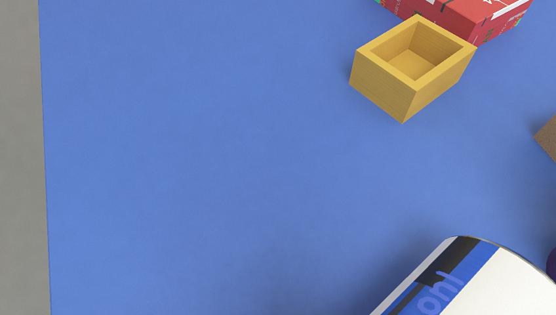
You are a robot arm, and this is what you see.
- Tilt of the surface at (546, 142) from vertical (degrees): 0°
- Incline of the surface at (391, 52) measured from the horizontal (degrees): 90°
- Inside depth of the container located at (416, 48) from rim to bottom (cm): 3.0 centimetres
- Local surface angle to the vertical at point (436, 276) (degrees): 39°
